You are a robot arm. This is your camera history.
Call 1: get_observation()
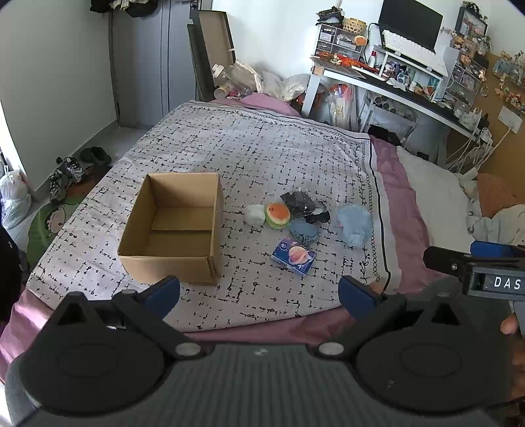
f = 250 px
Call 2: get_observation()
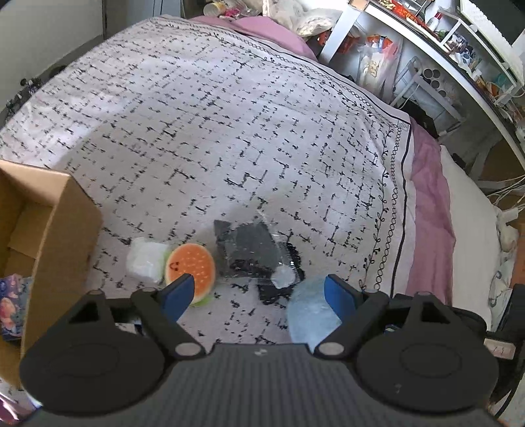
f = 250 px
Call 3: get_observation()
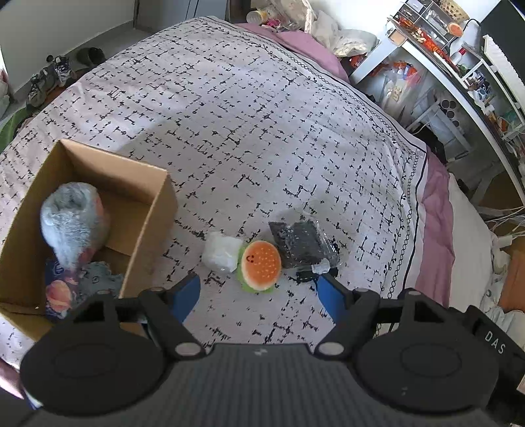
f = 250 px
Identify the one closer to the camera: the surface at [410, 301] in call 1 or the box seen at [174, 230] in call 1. the surface at [410, 301] in call 1
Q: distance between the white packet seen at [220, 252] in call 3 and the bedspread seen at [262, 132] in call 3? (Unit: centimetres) ~22 cm
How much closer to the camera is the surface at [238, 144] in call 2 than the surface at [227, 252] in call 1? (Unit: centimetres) 13 cm
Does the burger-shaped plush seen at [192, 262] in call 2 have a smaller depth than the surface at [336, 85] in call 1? yes
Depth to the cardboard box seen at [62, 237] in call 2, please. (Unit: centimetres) ~16 cm
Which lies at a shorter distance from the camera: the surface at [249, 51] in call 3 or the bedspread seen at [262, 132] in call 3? the bedspread seen at [262, 132] in call 3
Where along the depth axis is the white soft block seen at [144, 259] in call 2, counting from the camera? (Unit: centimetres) ~21 cm
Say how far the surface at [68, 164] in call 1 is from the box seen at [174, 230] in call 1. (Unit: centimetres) ~118 cm
